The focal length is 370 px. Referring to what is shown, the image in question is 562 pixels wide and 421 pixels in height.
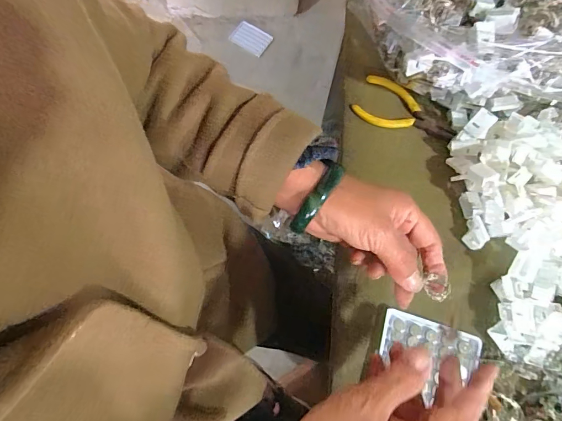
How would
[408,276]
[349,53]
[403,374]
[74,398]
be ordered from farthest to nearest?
[349,53], [408,276], [403,374], [74,398]

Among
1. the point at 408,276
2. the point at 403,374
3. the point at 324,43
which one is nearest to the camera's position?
the point at 403,374

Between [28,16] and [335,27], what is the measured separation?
4.250 ft

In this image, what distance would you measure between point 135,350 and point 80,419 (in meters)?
0.044

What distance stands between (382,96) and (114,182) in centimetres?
32.8

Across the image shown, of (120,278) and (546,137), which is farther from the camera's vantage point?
(546,137)

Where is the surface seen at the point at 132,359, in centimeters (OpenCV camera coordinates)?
(-9.2, 9.2, 23.1)

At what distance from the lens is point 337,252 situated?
39.2cm

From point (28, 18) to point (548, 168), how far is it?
1.366 feet

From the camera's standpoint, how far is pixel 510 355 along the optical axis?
0.353 m

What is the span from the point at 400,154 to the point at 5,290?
0.375 meters

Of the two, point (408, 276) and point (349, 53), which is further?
point (349, 53)

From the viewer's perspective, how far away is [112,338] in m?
0.217

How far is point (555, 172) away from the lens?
0.355m

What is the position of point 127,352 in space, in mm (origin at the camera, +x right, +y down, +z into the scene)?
(-93, 86, 227)

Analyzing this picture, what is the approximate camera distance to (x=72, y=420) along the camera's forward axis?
19.5 centimetres

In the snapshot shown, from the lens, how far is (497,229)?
0.367m

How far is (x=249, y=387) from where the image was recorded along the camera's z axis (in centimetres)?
41.9

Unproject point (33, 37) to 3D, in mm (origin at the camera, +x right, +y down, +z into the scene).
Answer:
(-108, -76, 159)

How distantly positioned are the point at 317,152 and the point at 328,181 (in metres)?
0.025

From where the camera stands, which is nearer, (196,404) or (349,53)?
(196,404)

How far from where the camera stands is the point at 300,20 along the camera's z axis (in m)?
1.277

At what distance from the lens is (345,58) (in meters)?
0.453
